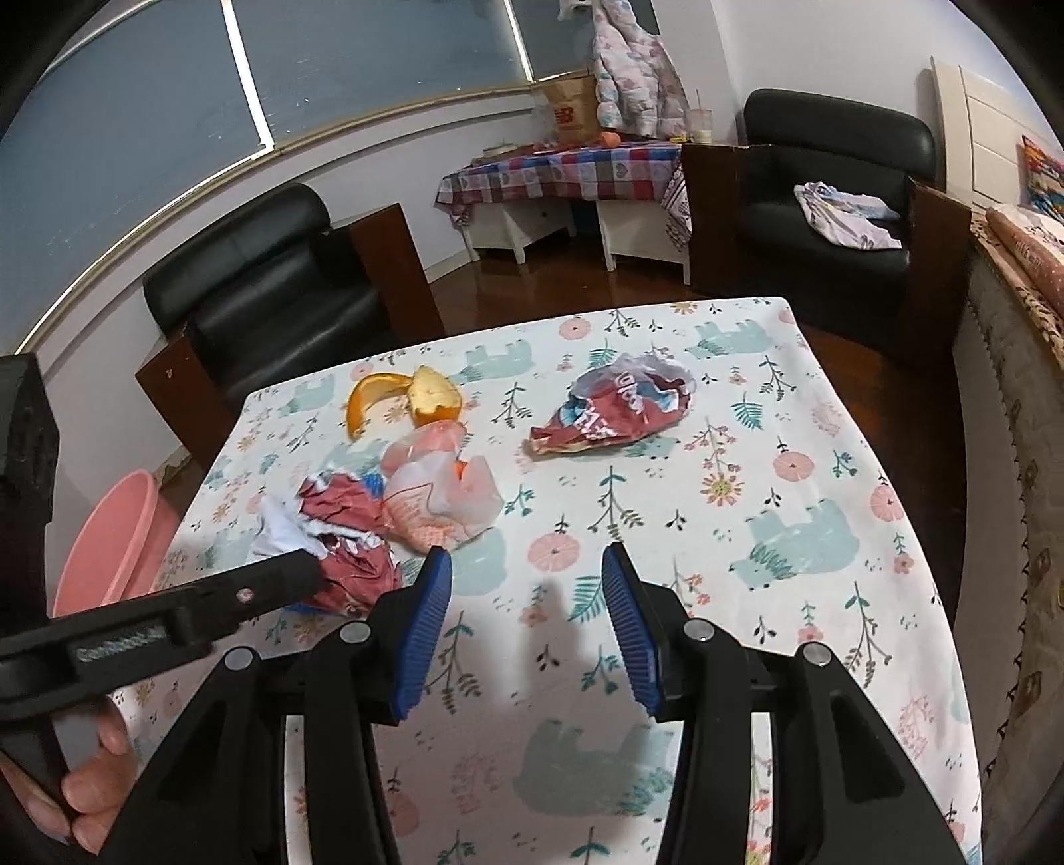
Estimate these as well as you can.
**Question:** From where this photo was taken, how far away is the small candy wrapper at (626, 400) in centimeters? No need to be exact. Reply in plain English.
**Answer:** Seen from the camera, the small candy wrapper at (626, 400) lies at a depth of 20 cm.

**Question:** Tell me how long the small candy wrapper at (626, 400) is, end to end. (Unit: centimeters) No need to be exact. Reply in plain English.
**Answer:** The overall length of the small candy wrapper at (626, 400) works out to 10 cm.

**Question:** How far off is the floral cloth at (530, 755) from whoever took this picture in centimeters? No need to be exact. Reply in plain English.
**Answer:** From where the picture was taken, the floral cloth at (530, 755) is about 12 cm away.

